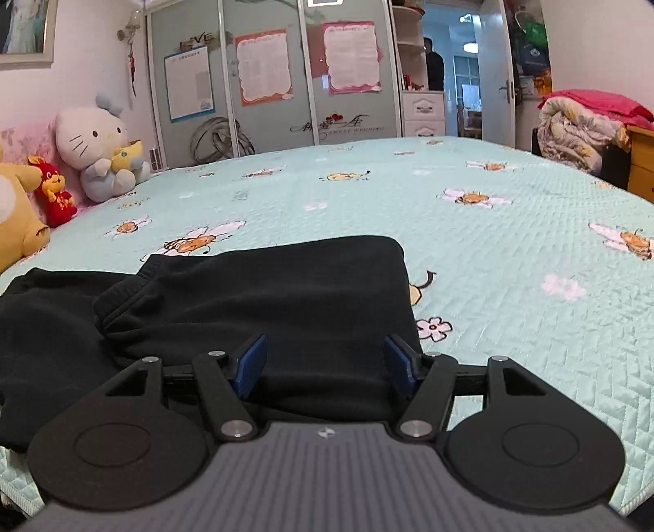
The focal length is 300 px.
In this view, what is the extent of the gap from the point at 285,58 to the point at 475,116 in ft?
12.54

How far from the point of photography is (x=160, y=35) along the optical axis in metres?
1.70

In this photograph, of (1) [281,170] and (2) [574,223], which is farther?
(1) [281,170]

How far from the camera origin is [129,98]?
165.6 centimetres

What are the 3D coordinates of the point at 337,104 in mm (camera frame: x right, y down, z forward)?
(57, -1274, 2131)

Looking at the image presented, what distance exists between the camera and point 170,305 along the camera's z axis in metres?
0.22

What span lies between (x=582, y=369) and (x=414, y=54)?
2.85 meters

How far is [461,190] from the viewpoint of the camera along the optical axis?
0.57 metres

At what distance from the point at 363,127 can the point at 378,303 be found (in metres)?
2.33

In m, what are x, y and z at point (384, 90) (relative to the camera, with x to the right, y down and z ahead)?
(0.425, -1.393, 2.067)

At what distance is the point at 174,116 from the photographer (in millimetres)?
2084

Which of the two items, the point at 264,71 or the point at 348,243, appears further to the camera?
the point at 264,71

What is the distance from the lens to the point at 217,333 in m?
0.18

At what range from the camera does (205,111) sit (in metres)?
2.10

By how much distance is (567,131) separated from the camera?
1.09 meters

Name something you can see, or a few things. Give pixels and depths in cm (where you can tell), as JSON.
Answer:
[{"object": "pale green quilted bed", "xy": [511, 287], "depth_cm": 26.3}, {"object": "black garment", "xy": [266, 303]}, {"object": "person", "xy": [434, 66], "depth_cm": 247.4}, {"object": "white cat", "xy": [98, 152], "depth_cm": 101.8}]

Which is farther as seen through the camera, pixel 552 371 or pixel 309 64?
pixel 309 64
